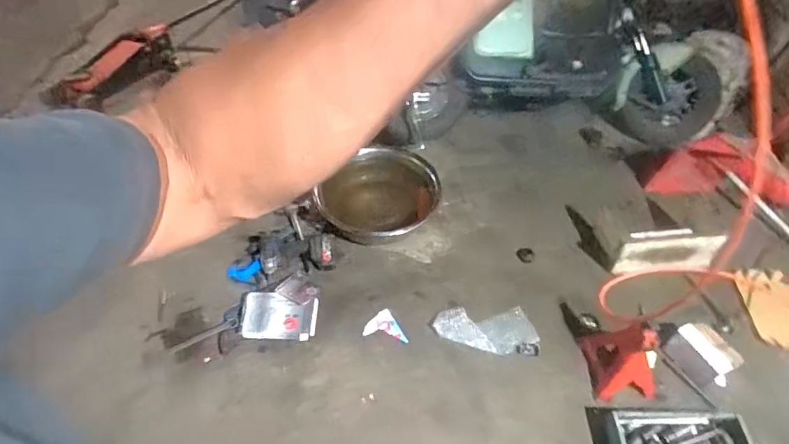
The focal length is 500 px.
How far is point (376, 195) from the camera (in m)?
1.74
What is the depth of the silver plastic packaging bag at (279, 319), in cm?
150.7
